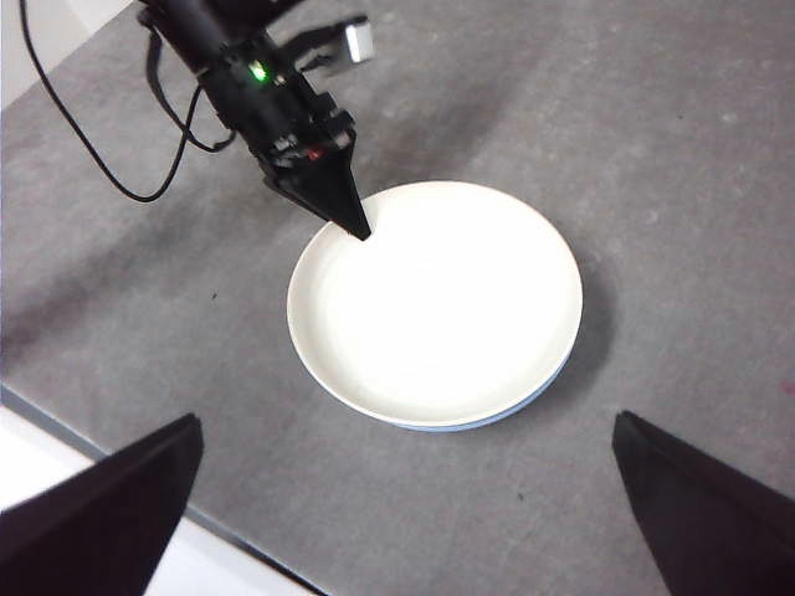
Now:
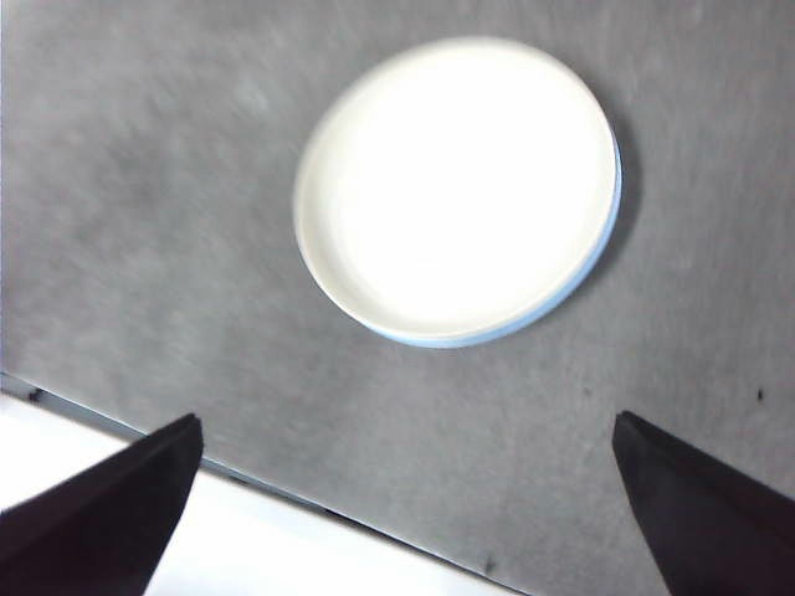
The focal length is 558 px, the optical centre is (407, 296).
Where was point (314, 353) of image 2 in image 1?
[291, 414]
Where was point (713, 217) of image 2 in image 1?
[641, 375]
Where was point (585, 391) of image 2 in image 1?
[519, 495]
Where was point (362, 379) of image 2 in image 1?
[329, 446]
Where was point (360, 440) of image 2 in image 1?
[316, 500]
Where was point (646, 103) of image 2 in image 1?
[604, 274]
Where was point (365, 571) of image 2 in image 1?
out of view
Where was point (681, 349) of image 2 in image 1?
[601, 475]
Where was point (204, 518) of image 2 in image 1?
hidden
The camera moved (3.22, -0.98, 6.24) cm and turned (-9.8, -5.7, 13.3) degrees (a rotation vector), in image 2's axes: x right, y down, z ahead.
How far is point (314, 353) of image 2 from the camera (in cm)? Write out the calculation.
In image 1: (291, 414)
Lens distortion: small
Without the rotation = (291, 414) rotated by (9.8, 5.7, -13.3) degrees = (368, 333)
Parallax in x = 368 - 314 = 54 px
Pixels from centre = 368 - 407 = -39 px
Depth = (focal length * move right - pixels from centre * move ahead) / parallax = (558 * 3.22 - (-39) * 6.24) / 54 = (1796.76 - (-243.36)) / 54 = 2040.12 / 54 = 37.8 cm
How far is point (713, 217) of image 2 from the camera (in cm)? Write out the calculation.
In image 1: (641, 375)
Lens distortion: small
Without the rotation = (641, 375) rotated by (9.8, 5.7, -13.3) degrees = (710, 216)
Parallax in x = 710 - 713 = -3 px, too small to triangulate
Estimated depth ~ 31.1 cm
